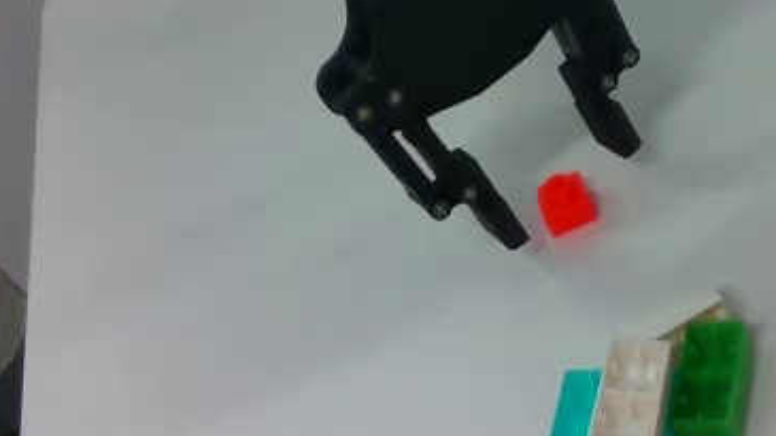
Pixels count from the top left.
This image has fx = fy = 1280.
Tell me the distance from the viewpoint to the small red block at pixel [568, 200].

The small red block at pixel [568, 200] has a depth from the camera of 15.6 in.

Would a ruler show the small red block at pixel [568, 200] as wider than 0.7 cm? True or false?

True

